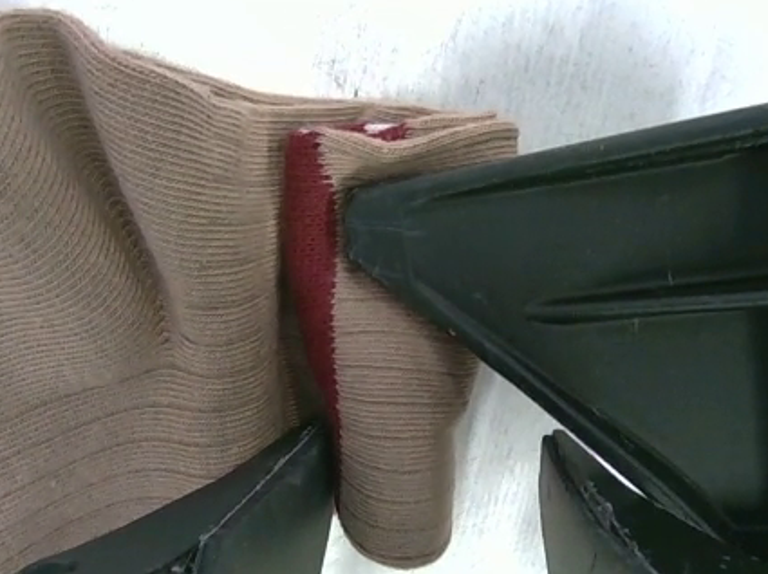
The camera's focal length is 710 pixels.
Prompt: To bring the tan-brown sock at 96,329 into the middle of the view after focusing on the maroon cuff at 308,259, should I tell the operator to pan left or right?
Response: left

Prompt: If the gripper visits the tan-brown sock at 96,329 and then comes home, is the outward part of the trip rightward as seen from the wrist camera?
Response: no

